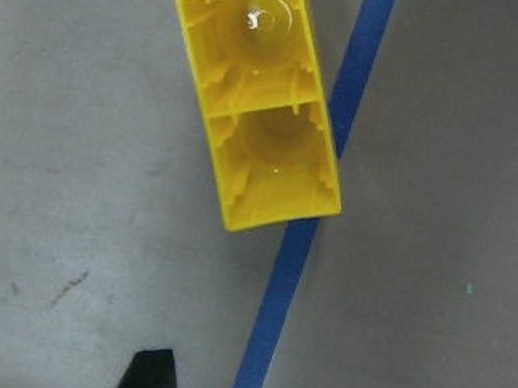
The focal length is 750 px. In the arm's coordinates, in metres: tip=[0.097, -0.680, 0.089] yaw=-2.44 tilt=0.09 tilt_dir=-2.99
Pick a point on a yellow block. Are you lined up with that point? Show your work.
Yellow block: pixel (246, 28)
Where the gripper would land: (364, 208)
Offset right in the image ≈ -0.037 m
Offset up in the image ≈ 0.065 m
Image right, in the arm's axes = (cos(yaw), sin(yaw)) = (cos(-2.44), sin(-2.44)) = (-0.764, -0.645)
Image up, in the arm's axes = (-sin(yaw), cos(yaw)) = (0.645, -0.764)
Move = offset right × image right + offset up × image up = -0.037 × (-0.764, -0.645) + 0.065 × (0.645, -0.764) = (0.070, -0.026) m
Target = tip + move = (0.097, -0.680) + (0.070, -0.026) = (0.167, -0.706) m
Distance to move = √(0.070² + (-0.026)²) = 0.075 m
Lined up (within 0.02 m)? 0.075 ≥ 0.02, so no
